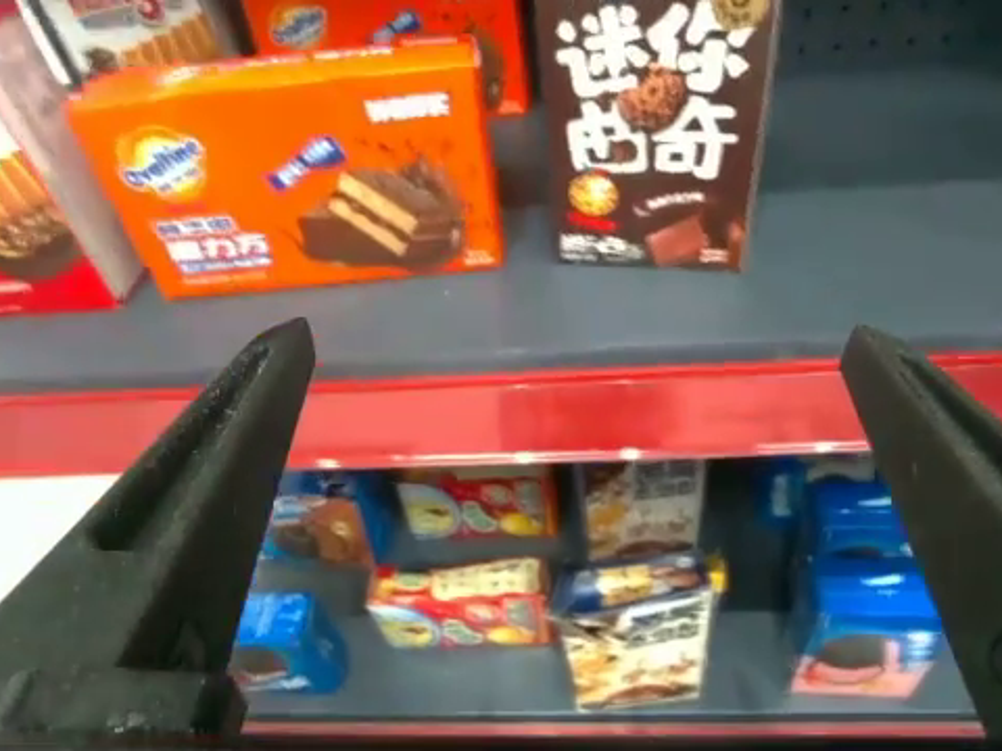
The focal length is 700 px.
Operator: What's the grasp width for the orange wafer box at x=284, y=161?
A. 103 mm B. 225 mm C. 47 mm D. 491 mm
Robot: A. 103 mm
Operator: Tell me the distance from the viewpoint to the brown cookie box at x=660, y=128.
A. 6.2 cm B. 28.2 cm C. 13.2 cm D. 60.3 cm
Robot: B. 28.2 cm
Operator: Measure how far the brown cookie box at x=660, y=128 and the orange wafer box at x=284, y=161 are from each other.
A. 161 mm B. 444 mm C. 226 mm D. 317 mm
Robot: A. 161 mm
